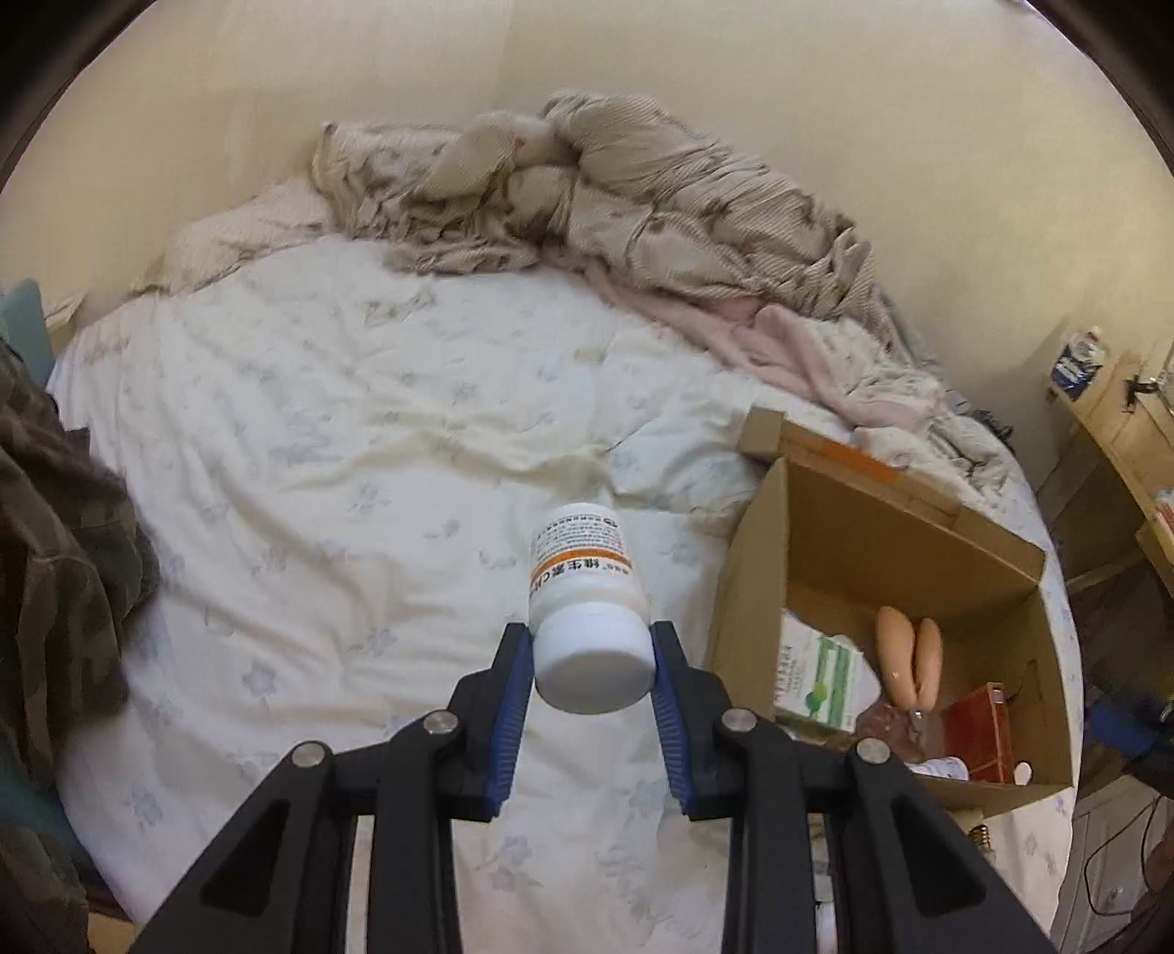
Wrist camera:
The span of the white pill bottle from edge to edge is 31 mm.
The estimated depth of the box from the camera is 239 mm.
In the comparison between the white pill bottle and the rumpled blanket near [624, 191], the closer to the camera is the white pill bottle.
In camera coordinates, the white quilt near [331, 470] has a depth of 321 mm.
